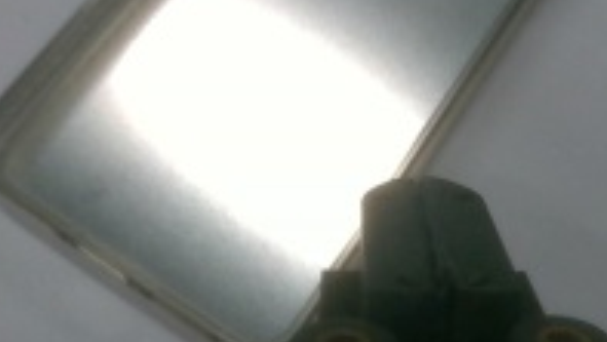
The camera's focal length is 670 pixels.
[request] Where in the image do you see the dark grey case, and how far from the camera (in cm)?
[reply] (275, 81), 14.5 centimeters
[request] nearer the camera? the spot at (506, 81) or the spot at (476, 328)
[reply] spot at (476, 328)
